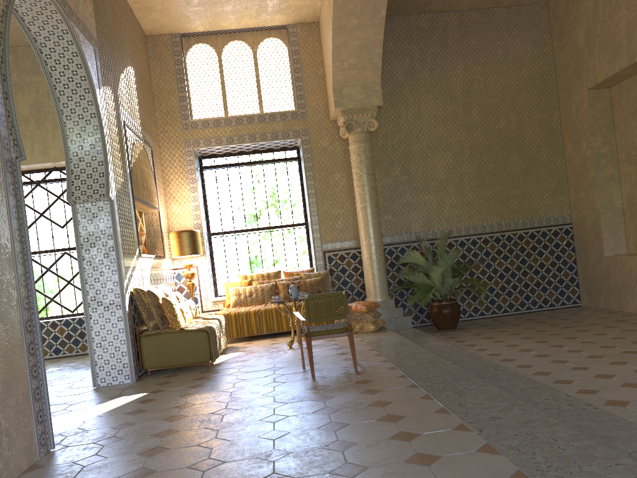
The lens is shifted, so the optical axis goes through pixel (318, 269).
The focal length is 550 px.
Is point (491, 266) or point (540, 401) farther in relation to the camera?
point (491, 266)

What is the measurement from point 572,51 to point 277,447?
13.5 metres

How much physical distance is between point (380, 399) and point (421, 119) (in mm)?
10265

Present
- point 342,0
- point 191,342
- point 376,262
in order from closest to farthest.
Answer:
point 191,342 → point 342,0 → point 376,262

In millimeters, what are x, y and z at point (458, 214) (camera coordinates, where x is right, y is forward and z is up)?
(3788, 14875, 1495)

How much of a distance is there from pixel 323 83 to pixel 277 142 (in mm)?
1949

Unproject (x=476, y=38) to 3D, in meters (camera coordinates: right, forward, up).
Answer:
(4.26, 14.89, 6.25)

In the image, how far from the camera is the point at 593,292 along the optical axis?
1448 centimetres

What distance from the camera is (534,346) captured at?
10.4 metres

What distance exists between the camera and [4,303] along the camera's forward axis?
17.2 ft

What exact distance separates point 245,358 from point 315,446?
565 cm

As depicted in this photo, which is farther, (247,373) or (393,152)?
(393,152)

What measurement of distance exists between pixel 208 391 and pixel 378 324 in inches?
211

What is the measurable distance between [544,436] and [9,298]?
508 centimetres

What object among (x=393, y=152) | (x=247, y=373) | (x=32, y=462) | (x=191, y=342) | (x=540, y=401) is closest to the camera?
(x=32, y=462)

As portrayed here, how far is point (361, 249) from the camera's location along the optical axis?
1467cm

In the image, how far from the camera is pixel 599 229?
548 inches

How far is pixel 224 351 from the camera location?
11859 mm

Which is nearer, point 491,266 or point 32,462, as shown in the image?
point 32,462

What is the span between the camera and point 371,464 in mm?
4435

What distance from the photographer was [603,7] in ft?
41.9

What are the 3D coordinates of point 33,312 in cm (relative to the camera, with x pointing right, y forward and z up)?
(-302, 584, -45)

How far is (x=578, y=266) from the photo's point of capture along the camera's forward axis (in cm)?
1506
